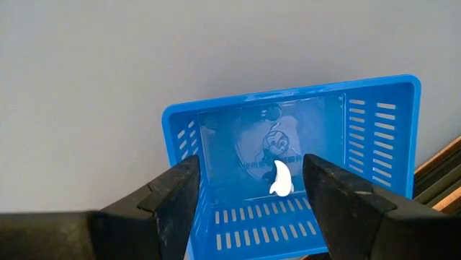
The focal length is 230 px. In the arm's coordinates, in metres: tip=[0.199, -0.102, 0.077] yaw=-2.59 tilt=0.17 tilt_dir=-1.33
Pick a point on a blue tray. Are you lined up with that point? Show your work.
Blue tray: at (374, 144)
Spot straight below the gripper: (235, 132)
Error right in the image ≈ 0.101 m
Error up in the image ≈ -0.005 m
Image right, in the arm's axes = (cos(yaw), sin(yaw)) = (cos(-2.59), sin(-2.59)) = (-0.852, -0.524)
Image up, in the arm's axes = (-sin(yaw), cos(yaw)) = (0.524, -0.852)
Move = error right * image right + error up * image up = 0.101 * (-0.852, -0.524) + (-0.005) * (0.524, -0.852) = (-0.089, -0.049) m
Goal = tip + move = (0.199, -0.102) + (-0.089, -0.049) = (0.110, -0.151) m
Distance to move = sqrt((-0.089)^2 + (-0.049)^2) = 0.102 m
Lined up (within 0.02 m)? 0.102 >= 0.02, so no
